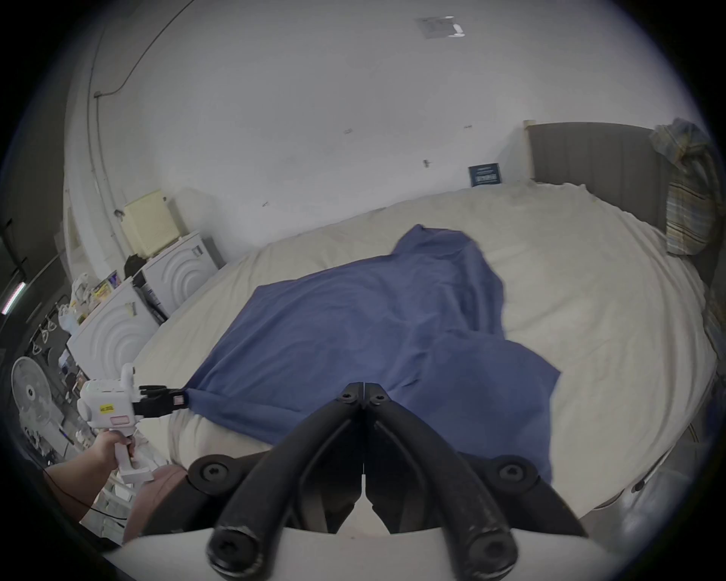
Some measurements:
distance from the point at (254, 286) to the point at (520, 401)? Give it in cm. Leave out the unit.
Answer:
78.0
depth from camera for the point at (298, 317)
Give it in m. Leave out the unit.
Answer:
0.435
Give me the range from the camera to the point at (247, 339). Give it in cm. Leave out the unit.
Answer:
41.6
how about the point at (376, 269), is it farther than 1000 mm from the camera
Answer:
No.
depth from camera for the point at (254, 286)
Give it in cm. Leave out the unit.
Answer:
70.2
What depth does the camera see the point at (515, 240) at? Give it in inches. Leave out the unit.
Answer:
16.1
